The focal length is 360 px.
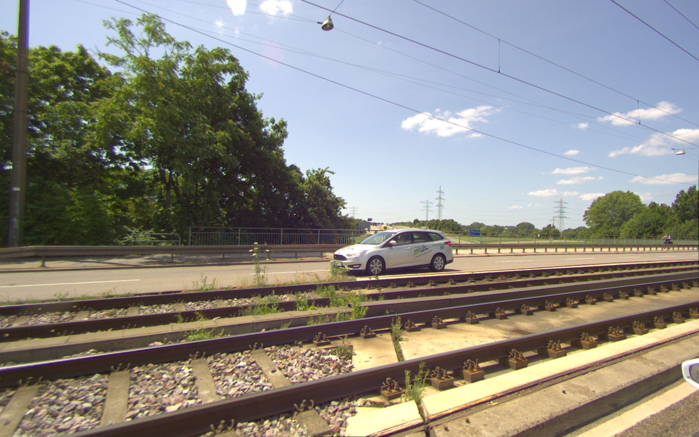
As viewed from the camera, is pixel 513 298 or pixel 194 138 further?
pixel 194 138

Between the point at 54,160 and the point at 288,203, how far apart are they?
1340cm

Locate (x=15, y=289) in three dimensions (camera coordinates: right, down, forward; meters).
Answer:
(-7.85, 1.53, 8.35)

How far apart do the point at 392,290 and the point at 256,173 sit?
2087 centimetres

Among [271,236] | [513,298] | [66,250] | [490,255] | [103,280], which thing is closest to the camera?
[513,298]

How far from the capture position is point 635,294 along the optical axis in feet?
27.7

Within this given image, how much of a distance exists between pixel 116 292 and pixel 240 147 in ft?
44.5

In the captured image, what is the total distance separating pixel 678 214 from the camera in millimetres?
67098

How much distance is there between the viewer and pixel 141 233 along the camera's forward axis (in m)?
17.1

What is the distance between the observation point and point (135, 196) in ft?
78.8

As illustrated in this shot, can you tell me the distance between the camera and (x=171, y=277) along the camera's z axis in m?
10.6

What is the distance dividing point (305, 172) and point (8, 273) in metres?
15.3

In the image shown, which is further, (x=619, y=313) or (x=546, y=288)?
(x=546, y=288)

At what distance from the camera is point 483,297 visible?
23.1 ft

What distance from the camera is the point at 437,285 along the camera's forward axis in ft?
30.2

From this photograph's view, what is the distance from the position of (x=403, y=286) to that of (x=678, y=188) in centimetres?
8405

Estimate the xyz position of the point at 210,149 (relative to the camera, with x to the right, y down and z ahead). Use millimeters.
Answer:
(-6732, -3245, 17023)

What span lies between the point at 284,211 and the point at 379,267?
14791 millimetres

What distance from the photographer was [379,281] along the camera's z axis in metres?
8.64

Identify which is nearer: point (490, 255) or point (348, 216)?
point (490, 255)

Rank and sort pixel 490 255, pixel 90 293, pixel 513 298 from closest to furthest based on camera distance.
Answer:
pixel 513 298 → pixel 90 293 → pixel 490 255

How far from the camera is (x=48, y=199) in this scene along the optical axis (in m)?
15.4

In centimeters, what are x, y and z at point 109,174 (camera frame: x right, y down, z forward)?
(-1670, -305, 2469)
